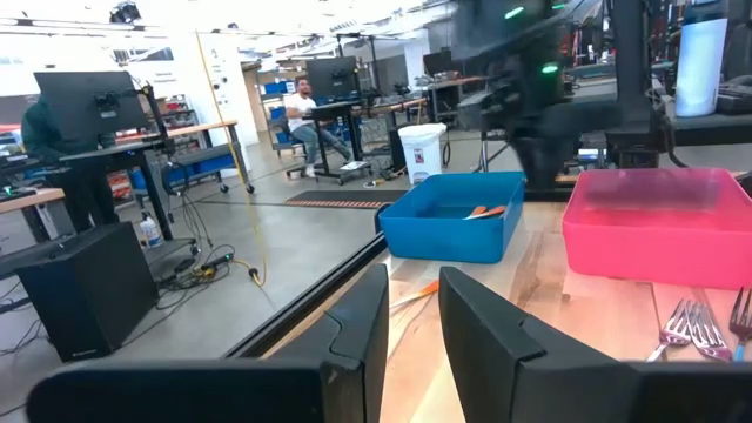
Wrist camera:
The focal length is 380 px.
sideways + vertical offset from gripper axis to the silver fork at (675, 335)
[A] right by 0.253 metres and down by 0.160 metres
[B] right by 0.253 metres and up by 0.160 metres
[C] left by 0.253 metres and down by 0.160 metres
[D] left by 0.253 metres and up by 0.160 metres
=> A
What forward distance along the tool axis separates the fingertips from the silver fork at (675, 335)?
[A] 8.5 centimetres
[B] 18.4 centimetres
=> B
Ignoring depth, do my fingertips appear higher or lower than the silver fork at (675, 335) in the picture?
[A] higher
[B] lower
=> A
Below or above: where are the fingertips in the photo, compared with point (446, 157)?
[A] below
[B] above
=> A
